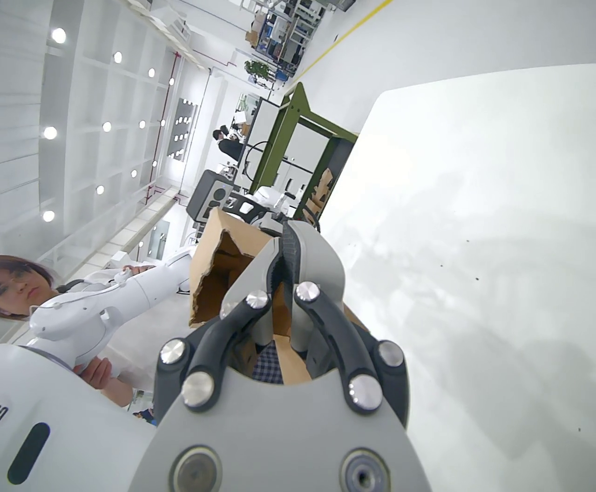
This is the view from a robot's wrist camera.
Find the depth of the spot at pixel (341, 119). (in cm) 235
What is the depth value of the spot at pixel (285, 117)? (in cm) 83
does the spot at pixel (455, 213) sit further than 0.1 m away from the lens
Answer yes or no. yes
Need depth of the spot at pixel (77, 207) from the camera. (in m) 4.35
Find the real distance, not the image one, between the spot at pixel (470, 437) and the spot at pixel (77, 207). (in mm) 6258
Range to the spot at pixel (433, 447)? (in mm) 235
